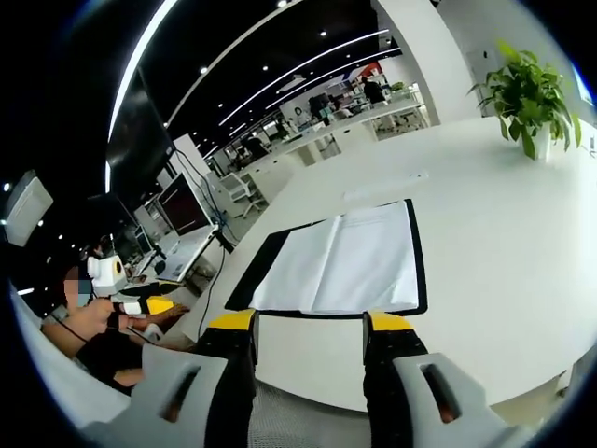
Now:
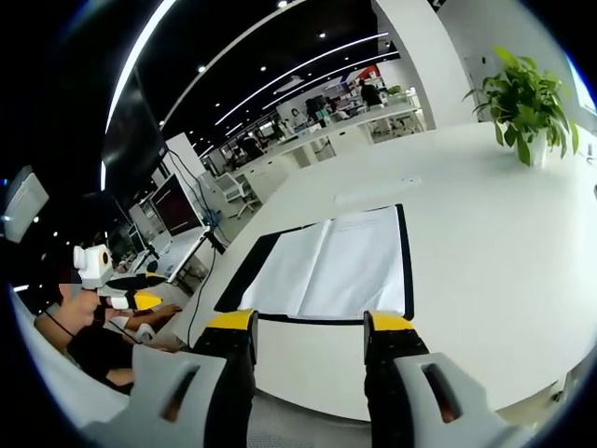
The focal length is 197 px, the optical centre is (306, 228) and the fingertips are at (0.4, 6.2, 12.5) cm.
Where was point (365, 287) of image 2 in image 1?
[378, 281]
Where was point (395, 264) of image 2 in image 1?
[406, 259]
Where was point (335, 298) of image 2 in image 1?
[348, 293]
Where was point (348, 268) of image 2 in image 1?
[360, 263]
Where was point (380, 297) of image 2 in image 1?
[394, 290]
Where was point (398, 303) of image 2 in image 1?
[412, 296]
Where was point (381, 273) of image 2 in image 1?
[393, 268]
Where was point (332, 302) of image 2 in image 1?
[345, 298]
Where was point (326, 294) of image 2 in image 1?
[338, 290]
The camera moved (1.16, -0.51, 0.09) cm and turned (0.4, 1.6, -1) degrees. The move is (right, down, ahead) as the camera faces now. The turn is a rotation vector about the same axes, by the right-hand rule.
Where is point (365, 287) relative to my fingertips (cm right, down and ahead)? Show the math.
Match in image 1: (378, 281)
Lens distortion: small
With the camera's turn undone = (378, 281) rotated by (-0.4, -1.6, 1) degrees = (371, 283)
Shift in x = 371 - 365 = 6 px, too small to triangulate
Depth by eye ≈ 31.7 cm
Right of the camera ≈ 10.0 cm
Down from the camera ≈ 10.0 cm
Offset = (right, down, depth) - fingertips = (10.0, 10.0, 31.7) - (0.4, 6.2, 12.5) = (9.6, 3.8, 19.2) cm
Would closing now pinch that exact spot? no
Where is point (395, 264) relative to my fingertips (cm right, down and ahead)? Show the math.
Match in image 1: (406, 259)
Lens distortion: small
With the camera's turn undone = (406, 259) rotated by (-0.4, -1.6, 1) degrees = (399, 262)
Shift in x = 399 - 395 = 4 px, too small to triangulate
Depth by eye ≈ 32.1 cm
Right of the camera ≈ 15.6 cm
Down from the camera ≈ 6.4 cm
Offset = (right, down, depth) - fingertips = (15.6, 6.4, 32.1) - (0.4, 6.2, 12.5) = (15.2, 0.2, 19.6) cm
Would closing now pinch that exact spot? no
